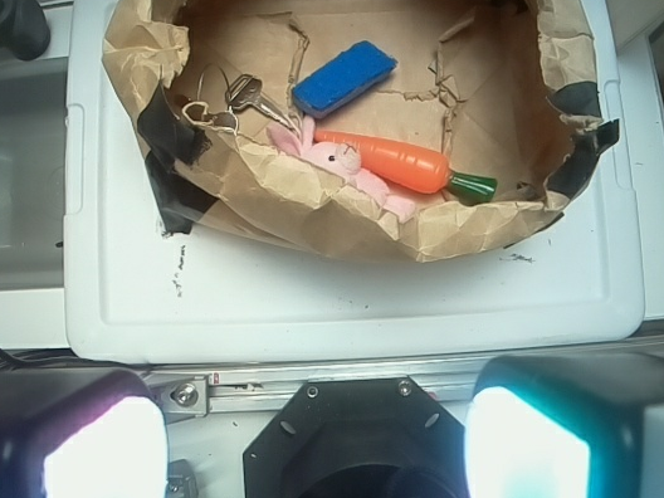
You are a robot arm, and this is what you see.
Range to the sponge seen at <343, 78>?
28.2 cm
The surface at <404, 277> — depth?
28.5 cm
Depth to the surface at <244, 410>, please.
28.5 cm
What's the distance from my viewpoint to the surface at <219, 317>?
27.9 cm
Is the surface at <137, 341> less than 10 cm away from where the picture was taken?
no
What's the depth to the surface at <342, 40>?
30.2 cm
Could you check if the surface at <54, 336> is closer to the camera than 20 cm?
no
The sponge seen at <343, 78> and the surface at <404, 277>: distance?
14.1 cm
